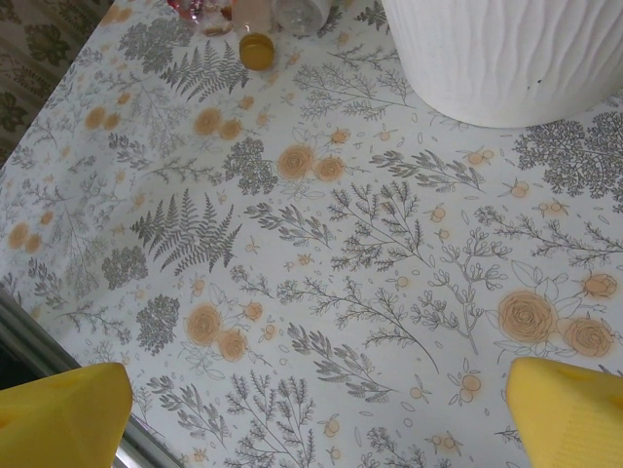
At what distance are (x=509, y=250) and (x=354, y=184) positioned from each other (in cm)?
15.0

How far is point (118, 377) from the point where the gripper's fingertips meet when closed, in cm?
4.8

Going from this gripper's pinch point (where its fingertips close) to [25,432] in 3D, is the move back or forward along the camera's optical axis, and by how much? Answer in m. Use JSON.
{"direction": "back", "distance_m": 0.031}

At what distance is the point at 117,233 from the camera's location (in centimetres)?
47.1

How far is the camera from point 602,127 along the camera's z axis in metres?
0.312

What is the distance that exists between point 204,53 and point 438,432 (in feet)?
1.729

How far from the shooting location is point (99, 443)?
3.21 inches

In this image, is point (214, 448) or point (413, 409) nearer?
point (413, 409)

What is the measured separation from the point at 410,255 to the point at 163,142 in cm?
35.3

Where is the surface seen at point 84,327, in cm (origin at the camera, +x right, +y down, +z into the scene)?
(-27.0, 10.9, 44.1)

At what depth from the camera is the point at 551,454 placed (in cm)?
7.8

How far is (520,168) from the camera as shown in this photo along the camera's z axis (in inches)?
12.80

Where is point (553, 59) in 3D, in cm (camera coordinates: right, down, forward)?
(15.9, -11.5, 25.0)

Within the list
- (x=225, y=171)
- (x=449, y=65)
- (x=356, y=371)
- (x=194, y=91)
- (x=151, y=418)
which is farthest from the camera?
(x=194, y=91)

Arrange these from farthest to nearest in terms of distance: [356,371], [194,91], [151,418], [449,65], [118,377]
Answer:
1. [194,91]
2. [151,418]
3. [356,371]
4. [449,65]
5. [118,377]

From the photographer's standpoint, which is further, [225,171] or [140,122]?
[140,122]

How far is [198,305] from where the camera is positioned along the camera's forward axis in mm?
395

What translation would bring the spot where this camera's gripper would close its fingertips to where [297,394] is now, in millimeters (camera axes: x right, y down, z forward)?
(-16, 104, 236)

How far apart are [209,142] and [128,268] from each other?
0.585 feet

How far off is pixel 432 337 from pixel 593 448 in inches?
9.78

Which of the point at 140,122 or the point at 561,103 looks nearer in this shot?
the point at 561,103

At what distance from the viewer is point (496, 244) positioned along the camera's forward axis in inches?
12.28

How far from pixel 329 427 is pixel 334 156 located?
9.99 inches

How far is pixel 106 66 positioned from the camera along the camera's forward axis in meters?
0.601

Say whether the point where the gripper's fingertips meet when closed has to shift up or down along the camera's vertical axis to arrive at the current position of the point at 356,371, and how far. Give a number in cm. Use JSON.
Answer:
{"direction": "down", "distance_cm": 8.0}

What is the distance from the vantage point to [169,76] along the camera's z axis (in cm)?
53.5

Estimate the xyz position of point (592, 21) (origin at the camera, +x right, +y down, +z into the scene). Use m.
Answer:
(0.164, -0.125, 0.222)
